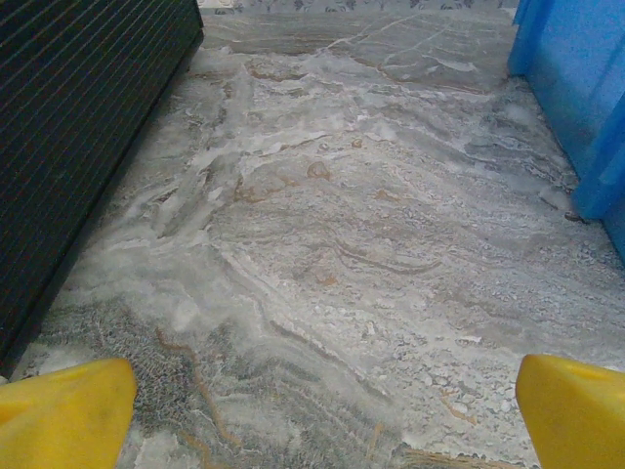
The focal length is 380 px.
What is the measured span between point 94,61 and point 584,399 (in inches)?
8.93

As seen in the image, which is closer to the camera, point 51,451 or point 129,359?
point 51,451

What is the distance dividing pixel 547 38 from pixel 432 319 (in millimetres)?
198

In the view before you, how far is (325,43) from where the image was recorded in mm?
326

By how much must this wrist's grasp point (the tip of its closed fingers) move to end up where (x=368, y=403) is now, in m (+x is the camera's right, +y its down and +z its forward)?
(0.018, 0.029, 0.053)

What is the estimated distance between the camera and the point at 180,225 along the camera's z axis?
20.6 centimetres

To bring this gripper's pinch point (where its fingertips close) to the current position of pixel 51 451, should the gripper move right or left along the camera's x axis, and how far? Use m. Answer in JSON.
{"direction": "left", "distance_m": 0.048}

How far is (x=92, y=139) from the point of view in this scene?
18.7cm

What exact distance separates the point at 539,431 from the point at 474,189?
15.0cm

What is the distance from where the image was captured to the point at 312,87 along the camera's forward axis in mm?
284

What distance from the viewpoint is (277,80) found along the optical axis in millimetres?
292

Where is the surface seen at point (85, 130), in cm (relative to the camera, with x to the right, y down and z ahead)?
(-11.1, -5.0, 18.2)

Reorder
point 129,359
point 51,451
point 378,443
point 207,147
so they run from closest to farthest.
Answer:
point 51,451
point 378,443
point 129,359
point 207,147

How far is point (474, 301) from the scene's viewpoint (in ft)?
0.557

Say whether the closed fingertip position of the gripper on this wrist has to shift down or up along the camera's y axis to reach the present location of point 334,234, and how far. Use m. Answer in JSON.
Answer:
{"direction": "up", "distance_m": 0.035}

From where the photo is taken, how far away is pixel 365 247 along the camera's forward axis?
19.1cm

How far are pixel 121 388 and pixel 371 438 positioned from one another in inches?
3.56

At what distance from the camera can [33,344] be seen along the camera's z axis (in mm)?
167

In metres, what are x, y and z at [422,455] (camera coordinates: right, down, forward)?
(0.037, 0.078, 0.134)

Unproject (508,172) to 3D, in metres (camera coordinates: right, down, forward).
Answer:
(0.110, -0.036, 0.219)

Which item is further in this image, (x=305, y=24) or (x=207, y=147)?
(x=305, y=24)

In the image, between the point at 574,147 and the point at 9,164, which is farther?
the point at 574,147

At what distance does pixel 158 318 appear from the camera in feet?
0.566

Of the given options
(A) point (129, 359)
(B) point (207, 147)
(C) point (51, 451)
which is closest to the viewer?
(C) point (51, 451)

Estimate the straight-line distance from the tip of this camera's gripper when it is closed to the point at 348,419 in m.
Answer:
0.061

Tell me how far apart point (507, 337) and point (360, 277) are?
6.7 centimetres

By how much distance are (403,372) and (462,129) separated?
0.164 metres
